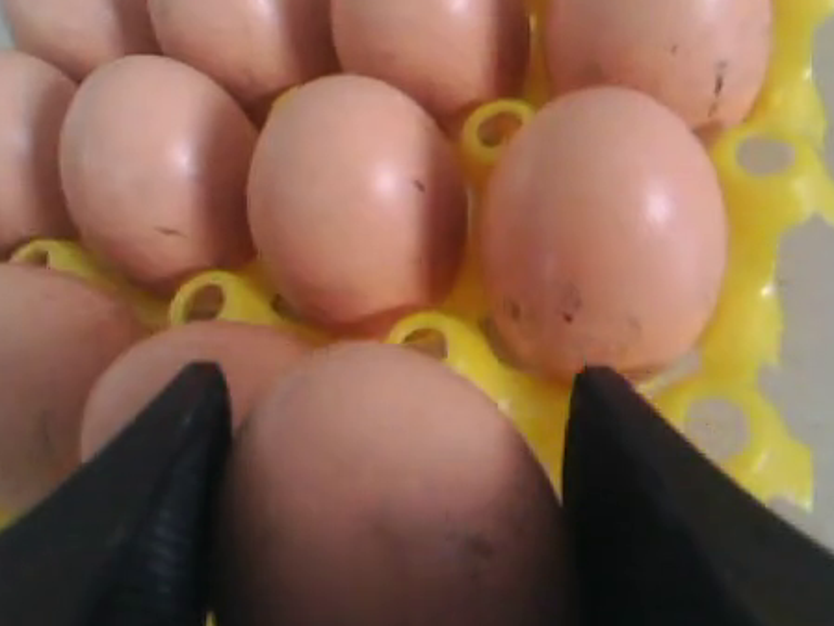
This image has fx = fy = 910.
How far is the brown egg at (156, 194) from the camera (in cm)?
19.4
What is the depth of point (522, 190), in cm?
15.1
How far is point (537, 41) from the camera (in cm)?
20.3
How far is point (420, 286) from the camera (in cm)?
17.4
